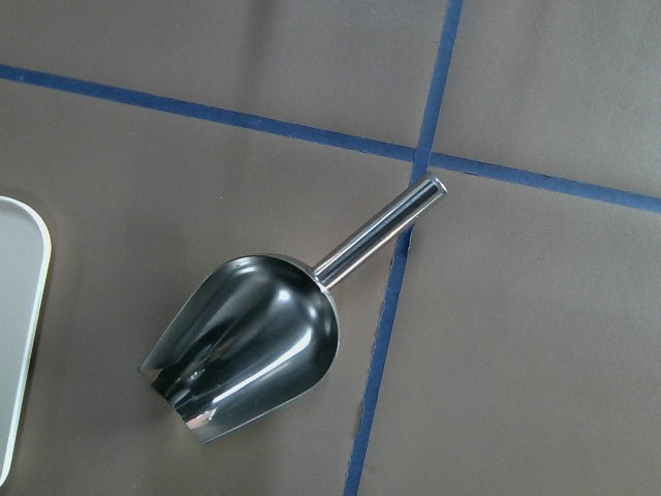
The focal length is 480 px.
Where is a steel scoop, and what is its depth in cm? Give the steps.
Location: (251, 341)
Endpoints: (173, 407), (436, 178)
Size in pixels = √((436 − 173)² + (407 − 178)²) = 349 px
Physical size ≈ 23.6 cm
Depth = focal length × physical size / size in pixels = 480 × 23.6 / 349 = 32.5 cm
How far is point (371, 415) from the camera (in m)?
0.343
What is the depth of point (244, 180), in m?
0.338
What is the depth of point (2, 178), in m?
0.339
